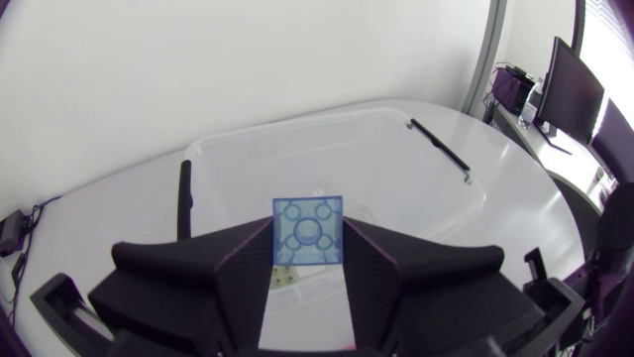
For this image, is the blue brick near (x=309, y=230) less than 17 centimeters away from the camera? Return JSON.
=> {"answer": true}
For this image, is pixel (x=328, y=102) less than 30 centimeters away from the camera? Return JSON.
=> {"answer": false}
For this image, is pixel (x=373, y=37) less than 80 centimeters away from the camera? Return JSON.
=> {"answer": true}
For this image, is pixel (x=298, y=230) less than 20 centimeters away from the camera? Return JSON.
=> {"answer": true}
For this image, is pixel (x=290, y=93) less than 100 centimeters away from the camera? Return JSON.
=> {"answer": true}
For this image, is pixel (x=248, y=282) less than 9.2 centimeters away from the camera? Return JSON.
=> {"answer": true}
